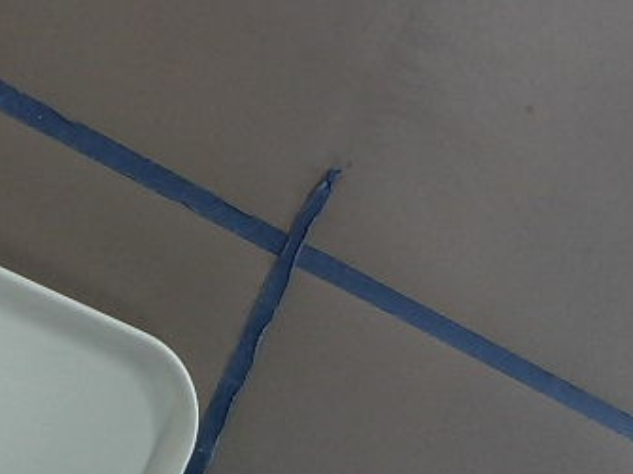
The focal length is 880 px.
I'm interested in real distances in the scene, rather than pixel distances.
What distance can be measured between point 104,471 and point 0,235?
93 mm

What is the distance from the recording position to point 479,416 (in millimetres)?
387

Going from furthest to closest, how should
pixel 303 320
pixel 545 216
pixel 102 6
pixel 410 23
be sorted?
pixel 545 216
pixel 410 23
pixel 303 320
pixel 102 6

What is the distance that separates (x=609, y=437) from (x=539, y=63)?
0.18 metres

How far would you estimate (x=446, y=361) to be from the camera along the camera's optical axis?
38.2 centimetres

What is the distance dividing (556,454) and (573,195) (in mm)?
118

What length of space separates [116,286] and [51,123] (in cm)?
6.4

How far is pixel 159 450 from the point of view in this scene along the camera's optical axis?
328 mm

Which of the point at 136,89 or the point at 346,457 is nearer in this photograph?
the point at 136,89

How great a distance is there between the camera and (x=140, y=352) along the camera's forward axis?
325 mm

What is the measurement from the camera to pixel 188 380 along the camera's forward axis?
32.7 cm

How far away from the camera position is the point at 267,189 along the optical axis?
1.156 feet

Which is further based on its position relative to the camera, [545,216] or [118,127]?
[545,216]

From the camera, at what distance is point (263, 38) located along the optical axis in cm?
35.4

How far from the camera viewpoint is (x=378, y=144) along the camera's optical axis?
0.37 meters

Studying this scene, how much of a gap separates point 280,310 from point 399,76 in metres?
0.11

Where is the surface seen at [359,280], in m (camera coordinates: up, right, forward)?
(-0.018, 0.018, 0.367)

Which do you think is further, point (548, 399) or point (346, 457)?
point (548, 399)

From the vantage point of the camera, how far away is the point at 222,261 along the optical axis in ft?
1.13

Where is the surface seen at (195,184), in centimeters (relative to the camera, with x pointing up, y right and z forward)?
(2.1, -4.7, 34.1)

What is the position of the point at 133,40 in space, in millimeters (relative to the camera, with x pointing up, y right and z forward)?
(75, -70, 333)

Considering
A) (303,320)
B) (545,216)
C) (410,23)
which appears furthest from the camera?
(545,216)

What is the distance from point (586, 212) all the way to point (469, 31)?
103mm
